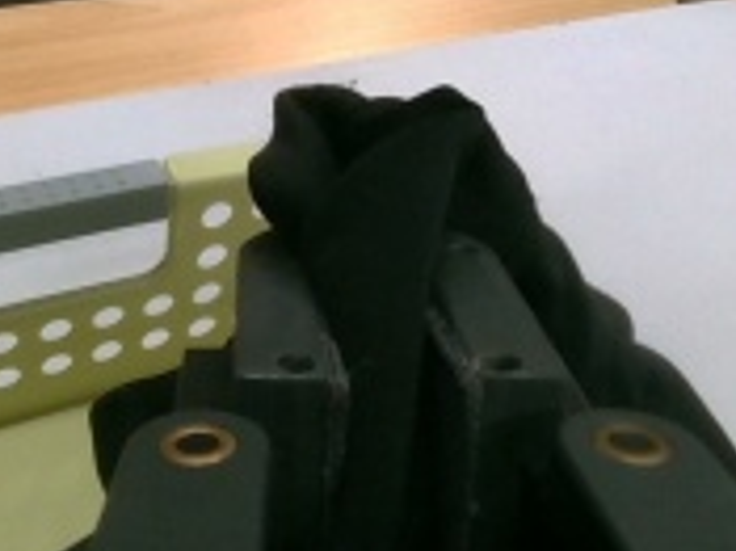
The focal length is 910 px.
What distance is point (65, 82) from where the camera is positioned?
38.9 centimetres

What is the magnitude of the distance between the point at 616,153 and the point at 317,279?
345mm

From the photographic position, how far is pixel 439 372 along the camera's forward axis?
0.09 metres

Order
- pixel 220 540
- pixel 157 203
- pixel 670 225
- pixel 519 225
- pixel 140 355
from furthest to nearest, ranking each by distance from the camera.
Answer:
pixel 670 225 → pixel 140 355 → pixel 157 203 → pixel 519 225 → pixel 220 540

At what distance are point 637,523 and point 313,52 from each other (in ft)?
1.32

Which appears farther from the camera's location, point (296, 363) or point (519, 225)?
point (519, 225)

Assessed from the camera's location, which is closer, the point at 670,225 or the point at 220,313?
the point at 220,313

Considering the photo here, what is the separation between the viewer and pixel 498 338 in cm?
8.8

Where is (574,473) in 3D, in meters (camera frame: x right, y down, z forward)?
(0.015, 0.015, 0.072)

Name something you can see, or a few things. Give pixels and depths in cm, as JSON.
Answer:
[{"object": "black cloth", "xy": [380, 195], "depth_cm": 10.8}]

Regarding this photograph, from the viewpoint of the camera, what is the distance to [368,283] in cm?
9.6

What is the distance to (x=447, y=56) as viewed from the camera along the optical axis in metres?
0.44

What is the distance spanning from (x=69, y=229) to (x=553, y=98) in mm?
281

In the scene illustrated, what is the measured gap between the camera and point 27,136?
1.107 ft

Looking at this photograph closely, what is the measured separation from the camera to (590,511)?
6.8 cm

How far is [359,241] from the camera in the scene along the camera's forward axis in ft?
0.34

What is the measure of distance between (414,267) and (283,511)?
2.9cm

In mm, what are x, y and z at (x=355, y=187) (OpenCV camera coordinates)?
(-2, -11, 112)
